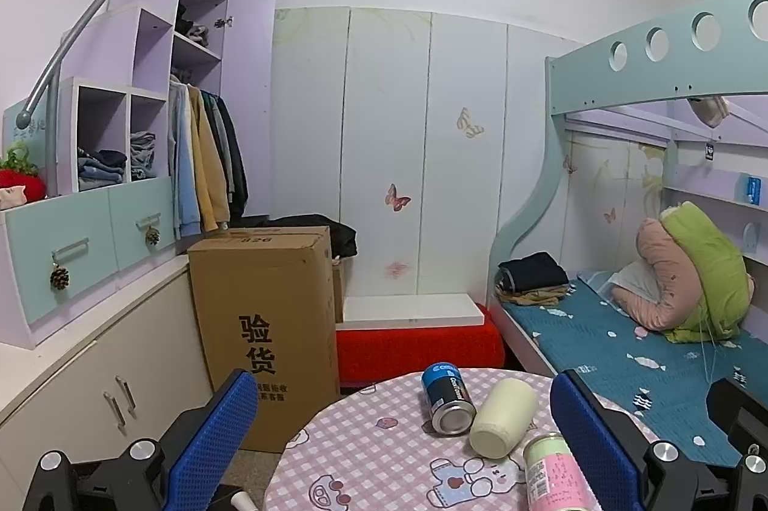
Would swinging the camera right bring the cardboard box seen at column 260, row 284 closer to the middle of the image? no
Is the cardboard box seen at column 260, row 284 closer to the image's left edge than to its right edge? yes
